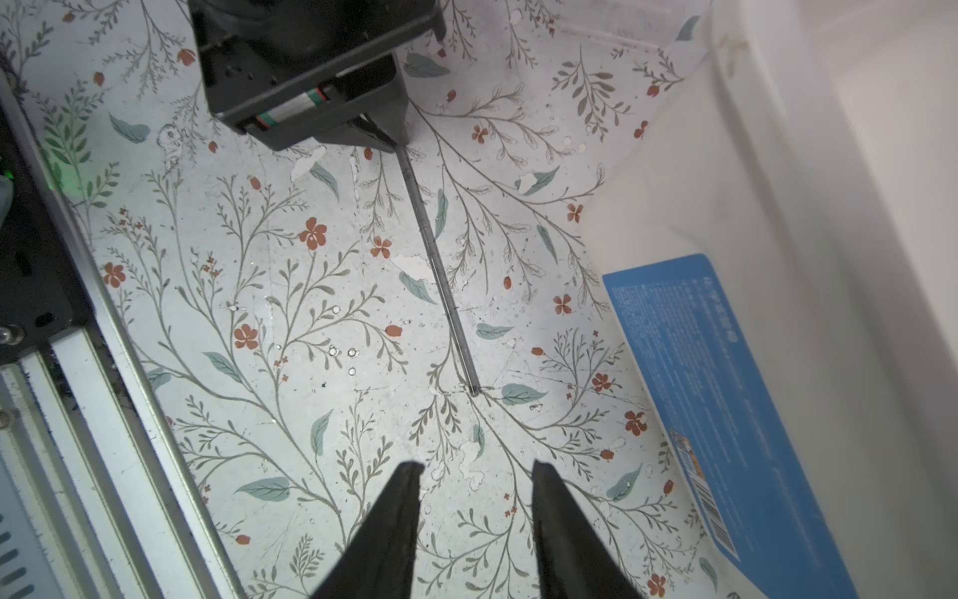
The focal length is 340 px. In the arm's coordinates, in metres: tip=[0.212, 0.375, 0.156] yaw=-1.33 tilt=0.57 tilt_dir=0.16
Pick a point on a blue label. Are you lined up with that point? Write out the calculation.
Blue label: pixel (715, 415)
Going straight down, the gripper lands at: (461, 391)
Offset right in the image ≈ 0.120 m
Offset up in the image ≈ 0.001 m
Image right, in the arm's axes = (cos(yaw), sin(yaw)) = (cos(-1.33), sin(-1.33)) = (0.238, -0.971)
Image up, in the arm's axes = (-sin(yaw), cos(yaw)) = (0.971, 0.238)
Move = offset right × image right + offset up × image up = 0.120 × (0.238, -0.971) + 0.001 × (0.971, 0.238) = (0.030, -0.116) m
Goal = tip + move = (0.212, 0.375) + (0.030, -0.116) = (0.242, 0.259) m
Distance to move = √(0.030² + (-0.116)²) = 0.120 m
Lined up (within 0.02 m)? 0.120 ≥ 0.02, so no
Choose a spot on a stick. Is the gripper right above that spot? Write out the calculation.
Stick: pixel (437, 269)
Going straight down, the gripper lands at: (461, 391)
Offset right in the image ≈ -0.017 m
Offset up in the image ≈ 0.079 m
Image right, in the arm's axes = (cos(yaw), sin(yaw)) = (cos(-1.33), sin(-1.33)) = (0.238, -0.971)
Image up, in the arm's axes = (-sin(yaw), cos(yaw)) = (0.971, 0.238)
Move = offset right × image right + offset up × image up = -0.017 × (0.238, -0.971) + 0.079 × (0.971, 0.238) = (0.073, 0.035) m
Goal = tip + move = (0.212, 0.375) + (0.073, 0.035) = (0.285, 0.410) m
Distance to move = √(0.073² + 0.035²) = 0.081 m
Lined up (within 0.02 m)? 0.081 ≥ 0.02, so no
